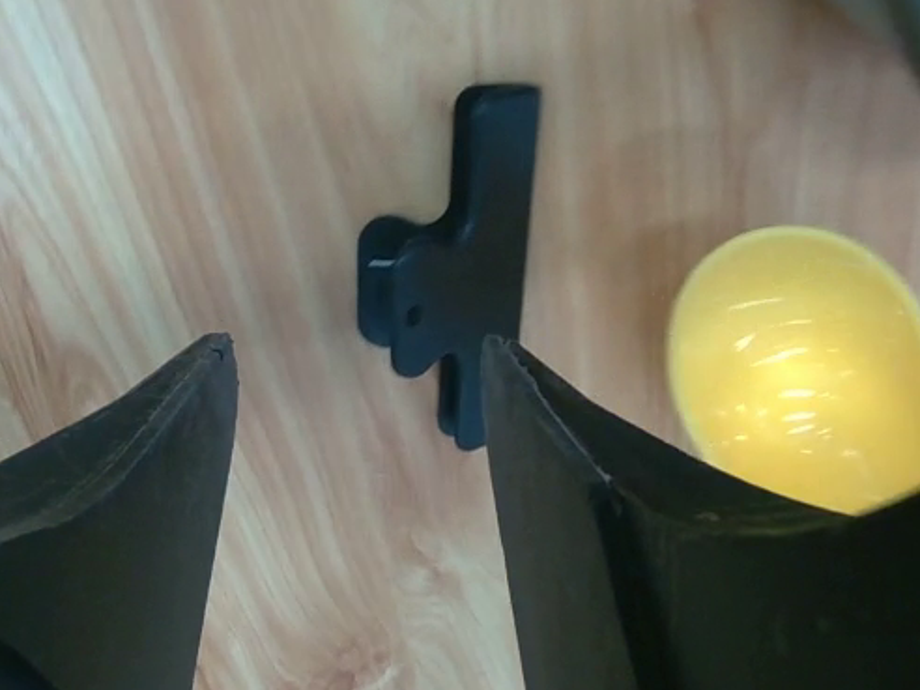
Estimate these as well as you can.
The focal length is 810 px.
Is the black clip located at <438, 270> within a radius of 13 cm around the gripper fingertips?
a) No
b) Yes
b
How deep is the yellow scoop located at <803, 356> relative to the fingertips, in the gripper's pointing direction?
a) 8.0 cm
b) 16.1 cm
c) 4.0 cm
c
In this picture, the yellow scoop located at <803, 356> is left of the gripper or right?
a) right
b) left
a
